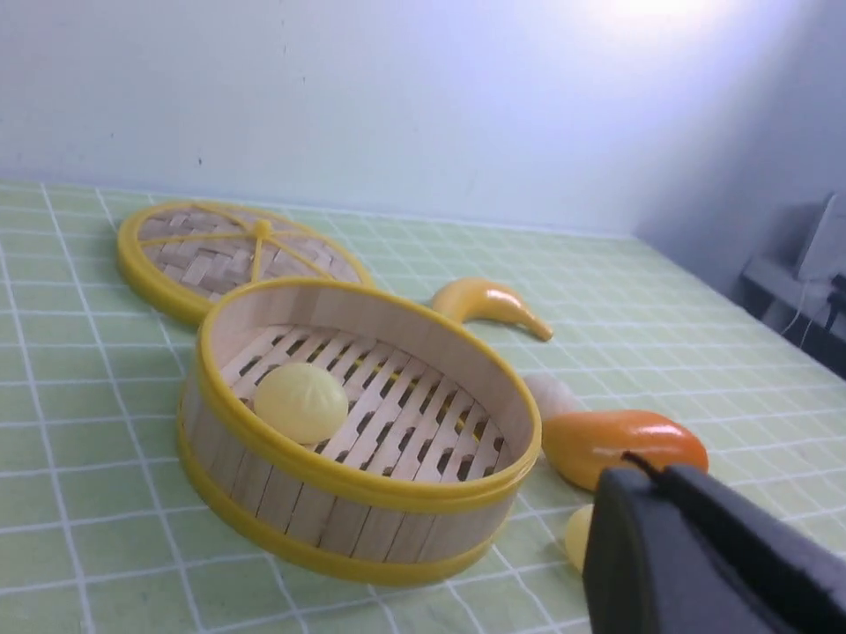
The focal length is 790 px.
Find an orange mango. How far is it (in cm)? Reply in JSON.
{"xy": [586, 437], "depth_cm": 53.1}
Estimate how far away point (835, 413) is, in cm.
80.2
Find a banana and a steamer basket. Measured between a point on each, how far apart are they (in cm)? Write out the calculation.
Banana: at (472, 298), depth ≈ 70.2 cm
Steamer basket: at (374, 504), depth ≈ 39.3 cm
Difference across the image ≈ 15.2 cm
Depth difference = 70.2 − 39.3 = 30.9 cm
Total distance = √(difference across the image² + depth difference²) = √(15.2² + 30.9²) = 34.4 cm
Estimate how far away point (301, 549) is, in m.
0.407
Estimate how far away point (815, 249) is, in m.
1.254
